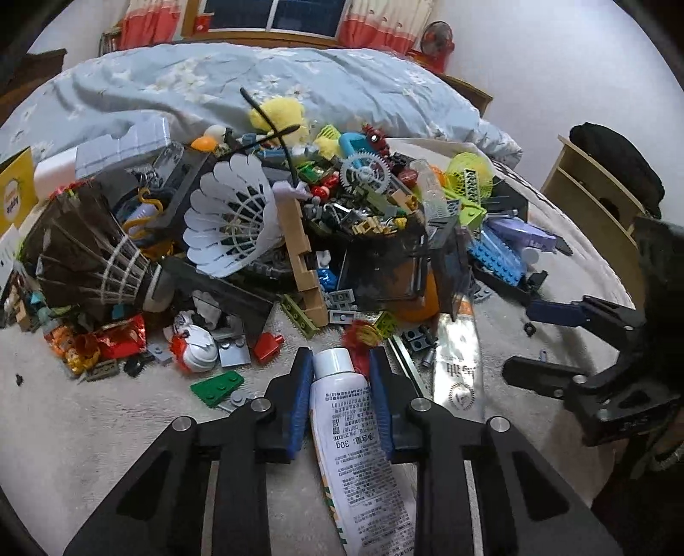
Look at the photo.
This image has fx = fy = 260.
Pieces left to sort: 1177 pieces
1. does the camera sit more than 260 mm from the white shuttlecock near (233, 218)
No
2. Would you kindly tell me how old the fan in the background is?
I'm sorry, but the fan's age can't be told from the photo.
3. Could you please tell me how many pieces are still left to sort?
There are 1177 pieces left to sort.
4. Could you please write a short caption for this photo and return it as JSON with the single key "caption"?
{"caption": "A cluttered pile of small toys and plastic pieces on a pale surface, seen from above a gripper"}
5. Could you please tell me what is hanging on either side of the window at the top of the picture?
Red and white curtains
